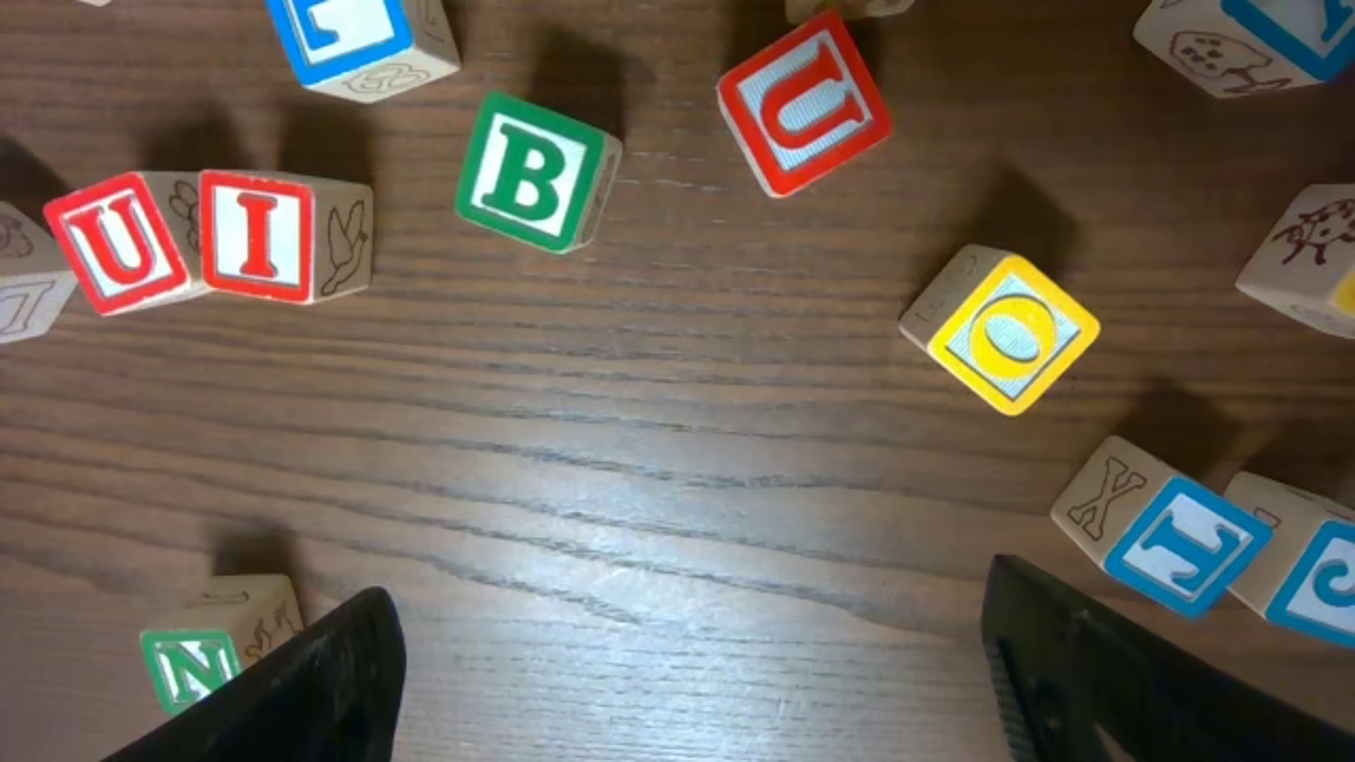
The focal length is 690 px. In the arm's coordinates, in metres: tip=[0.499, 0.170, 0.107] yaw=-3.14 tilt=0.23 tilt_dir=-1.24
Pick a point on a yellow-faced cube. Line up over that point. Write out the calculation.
Yellow-faced cube: pixel (996, 320)
Where the gripper would land: (700, 418)
Offset right in the image ≈ 0.070 m
Offset up in the image ≈ 0.034 m
Image right, in the arm's axes = (cos(yaw), sin(yaw)) = (cos(-3.14), sin(-3.14)) = (-1.000, -0.002)
Image up, in the arm's axes = (-sin(yaw), cos(yaw)) = (0.002, -1.000)
Move = offset right · image right + offset up · image up = 0.070 · (-1.000, -0.002) + 0.034 · (0.002, -1.000) = (-0.070, -0.034) m
Target = tip + move = (0.499, 0.170) + (-0.070, -0.034) = (0.429, 0.136) m
Distance to move = √((-0.070)² + (-0.034)²) = 0.078 m
Already lined up (within 0.02 m)? 0.078 ≥ 0.02, so no
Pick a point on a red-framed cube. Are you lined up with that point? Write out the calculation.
Red-framed cube: pixel (284, 221)
Where the gripper would land: (700, 418)
Offset right in the image ≈ -0.101 m
Offset up in the image ≈ 0.056 m
Image right, in the arm's axes = (cos(yaw), sin(yaw)) = (cos(-3.14), sin(-3.14)) = (-1.000, -0.002)
Image up, in the arm's axes = (-sin(yaw), cos(yaw)) = (0.002, -1.000)
Move = offset right · image right + offset up · image up = -0.101 · (-1.000, -0.002) + 0.056 · (0.002, -1.000) = (0.101, -0.056) m
Target = tip + move = (0.499, 0.170) + (0.101, -0.056) = (0.600, 0.114) m
Distance to move = √(0.101² + (-0.056)²) = 0.115 m
Lined up (within 0.02 m)? 0.115 ≥ 0.02, so no
